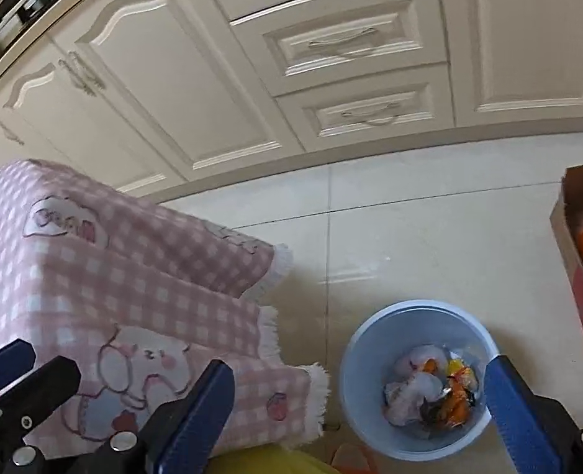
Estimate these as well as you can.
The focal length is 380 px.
the point at (327, 201) or the point at (123, 457) nearer to camera
=> point at (123, 457)
Which is closest to the camera between the point at (72, 378) and the point at (534, 441)?
=> point at (534, 441)
In this picture, how far from the camera is the point at (71, 274) in centimeters? Round it. Leave out the unit.
=> 26
I need to know: is the point at (517, 165) over 44 centimeters from the camera? Return a boolean.
=> true
How far does the camera sit from the point at (349, 192) in centimeters? Round it. Leave out the unit.
=> 103
